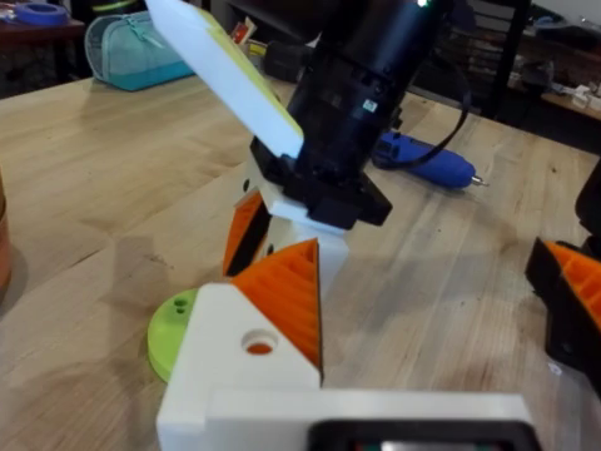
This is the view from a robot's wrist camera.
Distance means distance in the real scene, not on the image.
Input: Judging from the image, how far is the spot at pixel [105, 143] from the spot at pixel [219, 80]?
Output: About 40.4 cm
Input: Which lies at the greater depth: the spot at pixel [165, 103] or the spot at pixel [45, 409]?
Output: The spot at pixel [165, 103]
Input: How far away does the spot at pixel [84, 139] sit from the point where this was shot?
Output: About 56.2 cm
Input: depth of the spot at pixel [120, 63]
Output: About 67.6 cm
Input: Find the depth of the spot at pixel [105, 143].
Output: About 56.4 cm
